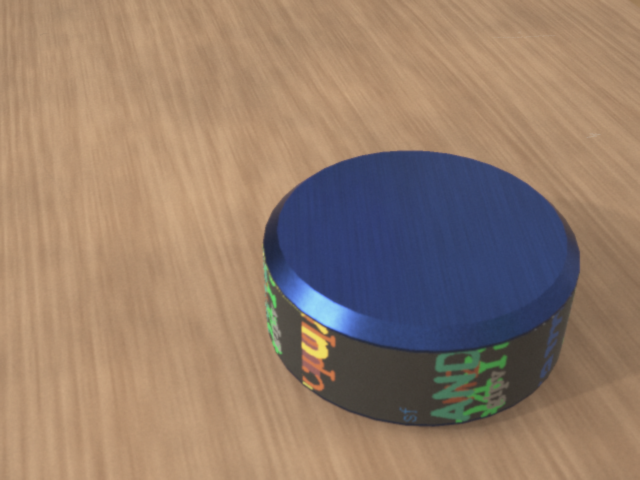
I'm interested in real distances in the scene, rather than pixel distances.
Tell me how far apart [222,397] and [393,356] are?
0.174 feet

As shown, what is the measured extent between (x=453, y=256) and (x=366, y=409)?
4.5cm

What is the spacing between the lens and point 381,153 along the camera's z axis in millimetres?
262

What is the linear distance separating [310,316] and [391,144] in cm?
13.6

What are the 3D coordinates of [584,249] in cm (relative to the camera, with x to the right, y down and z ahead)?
(8.6, 0.3, 28.1)

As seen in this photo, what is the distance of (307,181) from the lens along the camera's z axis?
9.83 inches

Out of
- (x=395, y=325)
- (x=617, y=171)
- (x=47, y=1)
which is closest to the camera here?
(x=395, y=325)

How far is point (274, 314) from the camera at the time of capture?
0.229 m

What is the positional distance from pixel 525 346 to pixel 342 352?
44mm

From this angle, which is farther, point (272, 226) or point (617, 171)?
point (617, 171)

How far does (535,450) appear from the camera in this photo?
217 millimetres

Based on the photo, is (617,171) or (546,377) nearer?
(546,377)

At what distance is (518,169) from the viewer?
318mm

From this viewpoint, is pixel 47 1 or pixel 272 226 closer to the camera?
pixel 272 226

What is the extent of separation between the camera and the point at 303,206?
0.787 ft

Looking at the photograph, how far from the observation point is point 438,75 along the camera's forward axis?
37.6 cm

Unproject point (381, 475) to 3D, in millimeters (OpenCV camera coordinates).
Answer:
(15, 57, 211)

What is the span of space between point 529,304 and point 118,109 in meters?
0.208

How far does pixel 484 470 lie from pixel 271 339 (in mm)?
67

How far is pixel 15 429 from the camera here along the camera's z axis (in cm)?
22.3

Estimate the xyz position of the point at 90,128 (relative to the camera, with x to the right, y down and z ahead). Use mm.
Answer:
(-90, -44, 341)

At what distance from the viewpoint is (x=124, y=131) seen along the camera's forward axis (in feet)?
1.114

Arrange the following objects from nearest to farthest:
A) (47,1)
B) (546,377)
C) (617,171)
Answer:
(546,377)
(617,171)
(47,1)
